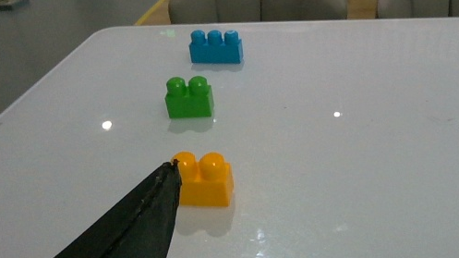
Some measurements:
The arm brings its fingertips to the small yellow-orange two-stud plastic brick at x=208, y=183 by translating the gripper 9.1 centimetres to the left, 22.5 centimetres down and 20.8 centimetres forward.
